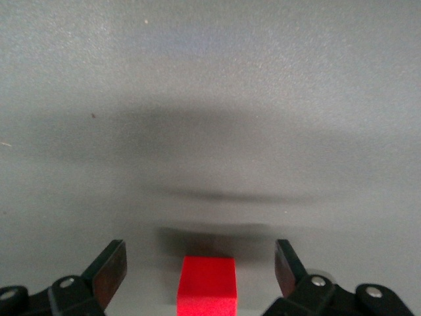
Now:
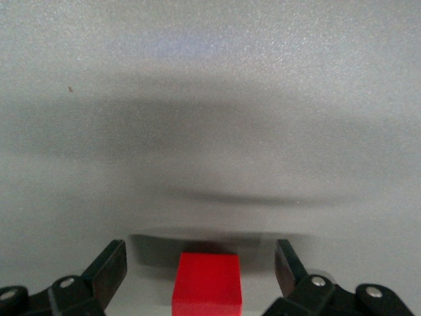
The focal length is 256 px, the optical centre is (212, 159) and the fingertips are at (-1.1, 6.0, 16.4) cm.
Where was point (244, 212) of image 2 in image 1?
[242, 210]
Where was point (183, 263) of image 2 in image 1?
[186, 265]
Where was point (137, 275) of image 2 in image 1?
[143, 273]
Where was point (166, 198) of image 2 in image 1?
[171, 198]
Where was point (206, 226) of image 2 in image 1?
[207, 223]
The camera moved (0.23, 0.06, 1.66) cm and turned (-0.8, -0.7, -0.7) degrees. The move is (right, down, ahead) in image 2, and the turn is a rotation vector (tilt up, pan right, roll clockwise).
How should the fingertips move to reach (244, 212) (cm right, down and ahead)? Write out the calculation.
Match in image 1: (242, 210)
Lens distortion: small
With the camera's turn undone = (242, 210) rotated by (0.8, 0.7, 0.7) degrees = (244, 207)
Parallax in y = 207 - 212 = -5 px, too small to triangulate
Estimated depth ≈ 14.6 cm
Right of the camera = (x - centre x) · depth / focal length = (244 - 212) · 14.6 / 256 = 1.8 cm
Down from the camera = (y - centre y) · depth / focal length = (212 - 159) · 14.6 / 256 = 3.0 cm
Offset = (right, down, depth) - fingertips = (1.8, 3.0, 14.6) - (-1.1, 6.0, 16.4) = (2.9, -3.0, -1.8) cm
Would the fingertips close on that exact spot? no
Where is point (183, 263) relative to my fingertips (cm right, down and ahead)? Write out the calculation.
Match in image 1: (186, 265)
Lens distortion: small
With the camera's turn undone = (186, 265) rotated by (0.8, 0.7, 0.7) degrees = (188, 260)
Parallax in x = 188 - 183 = 5 px, too small to triangulate
Estimated depth ≈ 14.4 cm
Right of the camera = (x - centre x) · depth / focal length = (183 - 212) · 14.4 / 256 = -1.6 cm
Down from the camera = (y - centre y) · depth / focal length = (263 - 159) · 14.4 / 256 = 5.9 cm
Offset = (right, down, depth) - fingertips = (-1.6, 5.9, 14.4) - (-1.1, 6.0, 16.4) = (-0.5, -0.1, -2.0) cm
Would the fingertips close on that exact spot? yes
